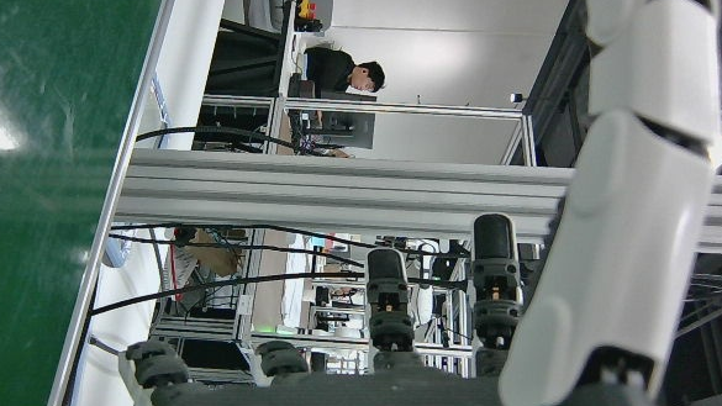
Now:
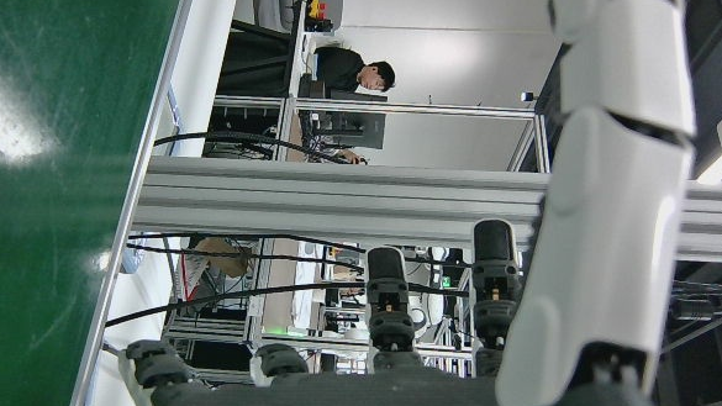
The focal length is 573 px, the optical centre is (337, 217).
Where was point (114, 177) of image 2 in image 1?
[98, 163]
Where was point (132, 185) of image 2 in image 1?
[116, 172]
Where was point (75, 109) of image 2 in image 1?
[60, 95]
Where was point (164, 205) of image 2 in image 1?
[152, 197]
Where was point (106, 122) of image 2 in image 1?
[90, 110]
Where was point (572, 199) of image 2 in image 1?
moved
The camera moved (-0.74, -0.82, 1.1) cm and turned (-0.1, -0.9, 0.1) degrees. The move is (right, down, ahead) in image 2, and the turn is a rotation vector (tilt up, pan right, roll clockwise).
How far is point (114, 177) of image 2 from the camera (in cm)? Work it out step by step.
In image 1: (98, 163)
Lens distortion: small
With the camera's turn undone = (98, 163) rotated by (0.1, 0.9, -0.1) degrees = (108, 163)
Disparity in y = 163 - 177 = -14 px
Pixels from centre = 163 - 217 = -54 px
Depth = (focal length * move down - pixels from centre * move ahead) / disparity = (573 * (-0.82) - (-54) * 1.1) / (-14) = (-469.86 - (-59.4)) / (-14) = -410.46 / (-14) = 29.3 cm
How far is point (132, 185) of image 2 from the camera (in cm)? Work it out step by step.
In image 1: (116, 172)
Lens distortion: small
With the camera's turn undone = (116, 172) rotated by (0.1, 0.9, -0.1) degrees = (126, 172)
Disparity in y = 172 - 185 = -13 px
Pixels from centre = 172 - 217 = -45 px
Depth = (focal length * move down - pixels from centre * move ahead) / disparity = (573 * (-0.82) - (-45) * 1.1) / (-13) = (-469.86 - (-49.5)) / (-13) = -420.36 / (-13) = 32.3 cm
